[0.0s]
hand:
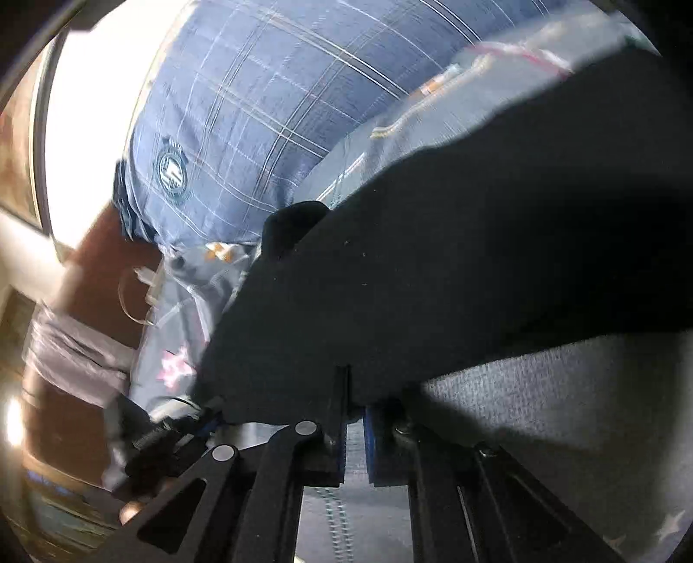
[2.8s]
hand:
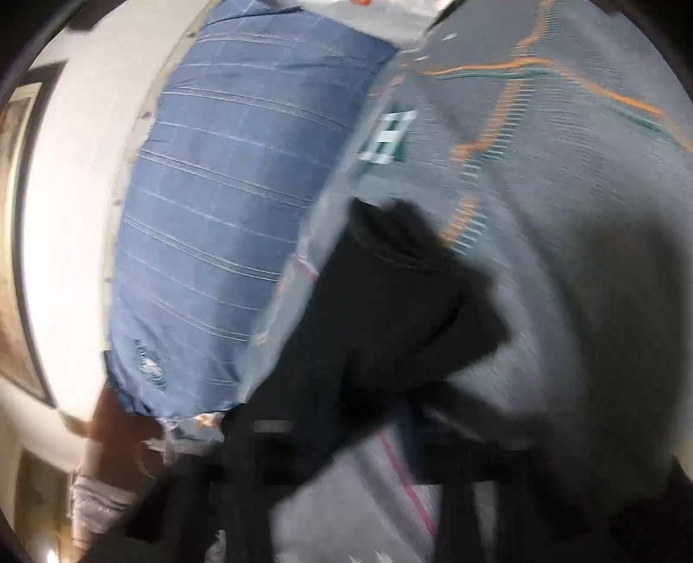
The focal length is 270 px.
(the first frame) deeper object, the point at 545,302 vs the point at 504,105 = point at 504,105
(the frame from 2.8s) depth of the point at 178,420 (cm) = 68
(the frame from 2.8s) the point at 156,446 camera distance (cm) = 67
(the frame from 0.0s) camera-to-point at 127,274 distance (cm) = 59
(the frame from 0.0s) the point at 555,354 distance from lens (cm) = 7
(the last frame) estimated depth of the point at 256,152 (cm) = 40
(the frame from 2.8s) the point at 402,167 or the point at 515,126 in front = point at 515,126
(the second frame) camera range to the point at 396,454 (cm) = 13
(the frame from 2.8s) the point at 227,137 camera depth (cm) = 39
